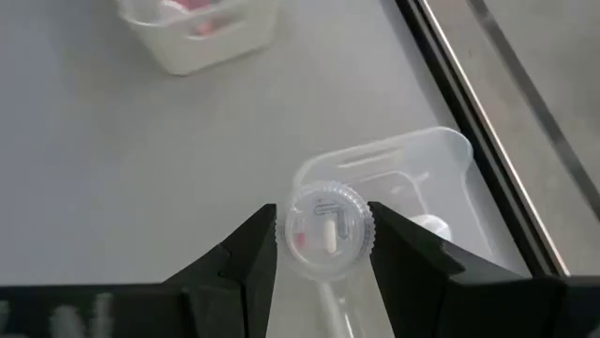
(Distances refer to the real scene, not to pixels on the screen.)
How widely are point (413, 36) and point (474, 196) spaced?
0.193 metres

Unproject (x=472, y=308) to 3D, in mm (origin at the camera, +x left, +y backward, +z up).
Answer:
(-30, -52, -24)

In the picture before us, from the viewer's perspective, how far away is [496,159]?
29.9 cm

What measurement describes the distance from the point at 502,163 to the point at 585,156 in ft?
4.021

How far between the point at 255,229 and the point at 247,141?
8.61 inches

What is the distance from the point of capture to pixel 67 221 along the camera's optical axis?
25.6cm

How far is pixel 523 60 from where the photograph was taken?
126.3 centimetres

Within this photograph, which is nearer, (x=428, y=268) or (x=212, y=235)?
(x=428, y=268)

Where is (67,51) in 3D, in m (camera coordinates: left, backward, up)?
(0.230, -0.301, 0.115)

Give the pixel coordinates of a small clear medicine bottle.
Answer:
(326,231)

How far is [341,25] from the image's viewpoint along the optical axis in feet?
1.134

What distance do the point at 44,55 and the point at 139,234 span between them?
0.206 m

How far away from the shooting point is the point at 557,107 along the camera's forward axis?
3.975 ft

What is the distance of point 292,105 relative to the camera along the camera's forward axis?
31.0cm

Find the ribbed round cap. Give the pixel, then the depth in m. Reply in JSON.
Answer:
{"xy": [287, 234], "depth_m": 0.094}

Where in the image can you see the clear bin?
(403, 178)

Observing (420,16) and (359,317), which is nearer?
(359,317)

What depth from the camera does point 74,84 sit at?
0.292 m

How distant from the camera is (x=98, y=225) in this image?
25.7cm

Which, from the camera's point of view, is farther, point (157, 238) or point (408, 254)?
point (157, 238)
